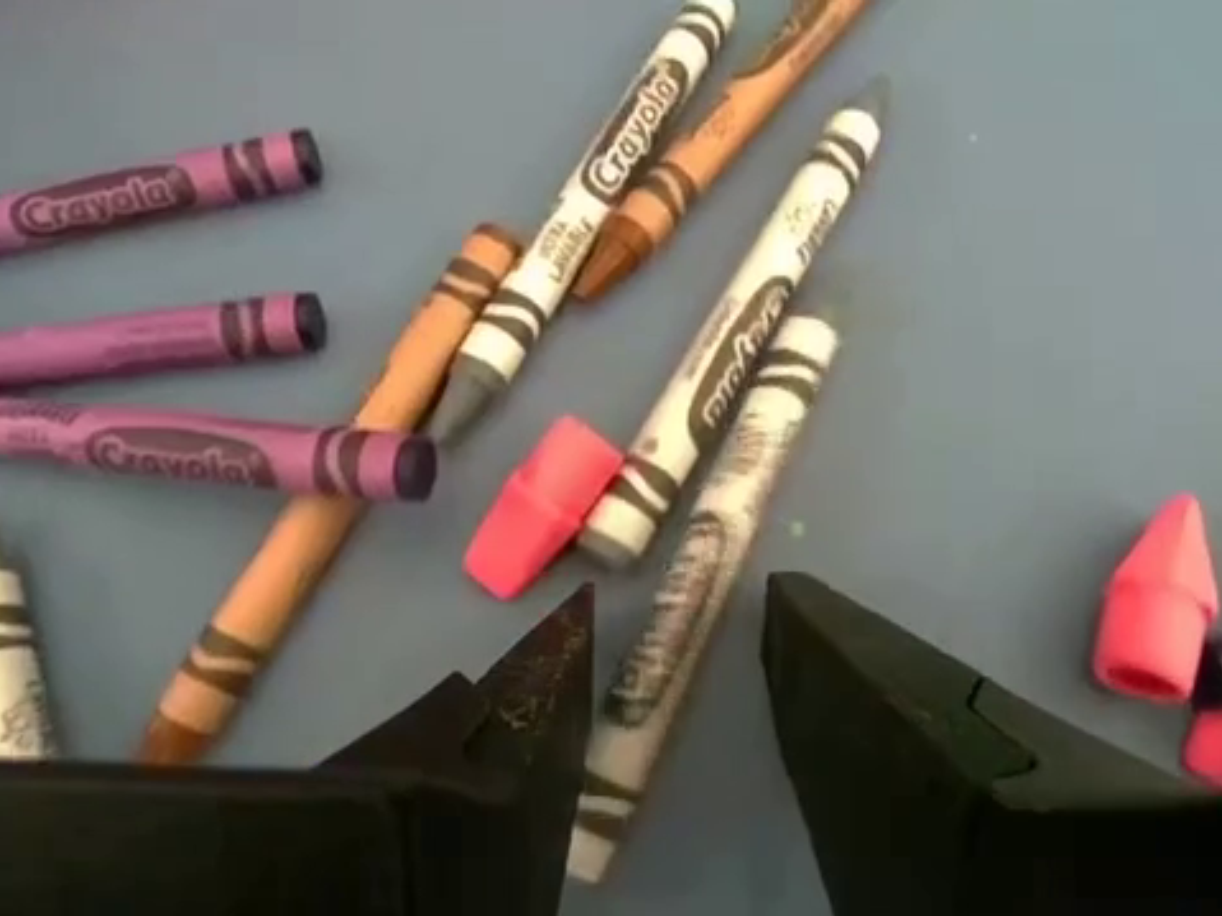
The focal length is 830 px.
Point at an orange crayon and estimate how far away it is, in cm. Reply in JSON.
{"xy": [253, 621], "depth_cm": 10.5}
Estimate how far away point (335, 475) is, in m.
0.101
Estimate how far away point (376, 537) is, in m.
0.114
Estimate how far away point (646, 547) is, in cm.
11.1
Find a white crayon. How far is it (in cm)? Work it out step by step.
Pixel: (649, 687)
Opposite edges: (569, 871), (811, 317)
Size in the image = sqrt((811 - 569)^2 + (871 - 317)^2) = 605 px
True size: about 7.8 cm
Distance from the camera = focal length * true size / size in the image = 830 * 7.8 / 605 = 10.7 cm
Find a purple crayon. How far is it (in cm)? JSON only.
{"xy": [139, 442], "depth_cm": 10.8}
